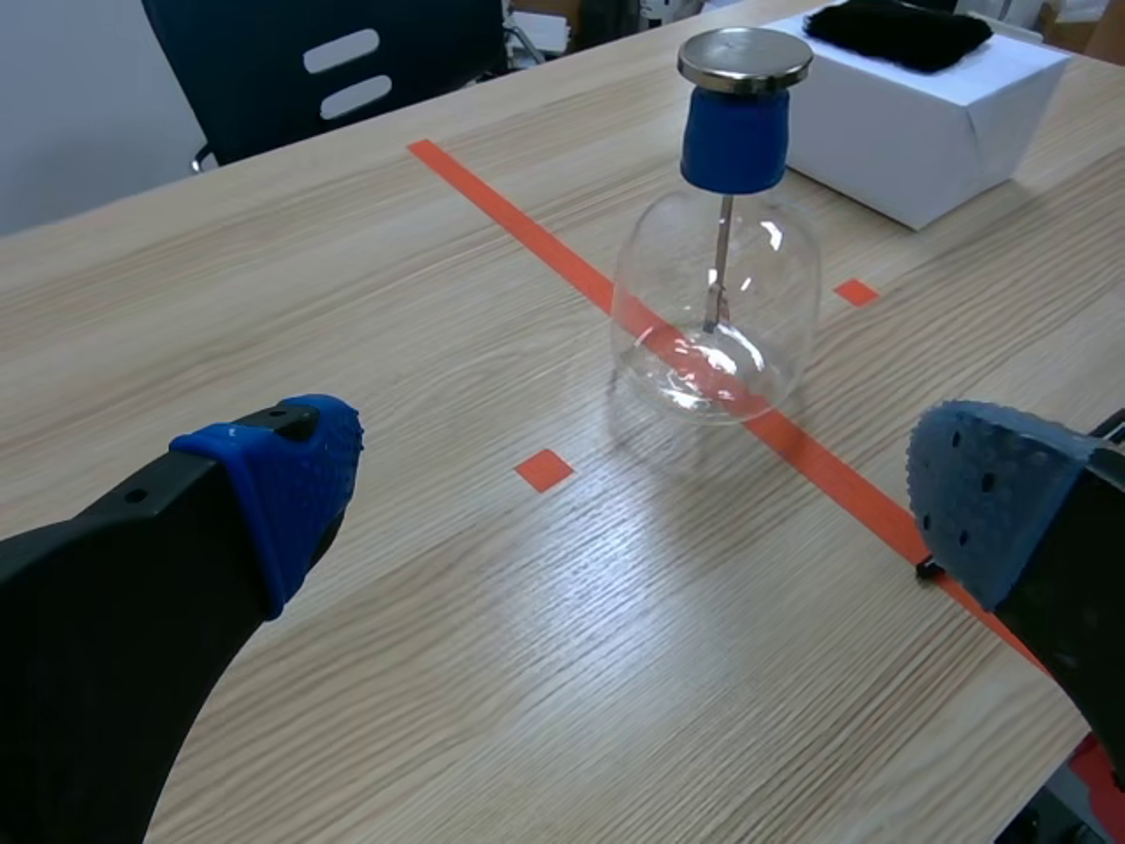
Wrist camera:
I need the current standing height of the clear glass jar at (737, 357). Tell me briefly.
I'd say 3.9 inches.

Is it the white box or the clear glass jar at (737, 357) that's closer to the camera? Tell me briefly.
It looks like the clear glass jar is nearer.

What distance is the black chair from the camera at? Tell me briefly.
I'd say 28.4 inches.

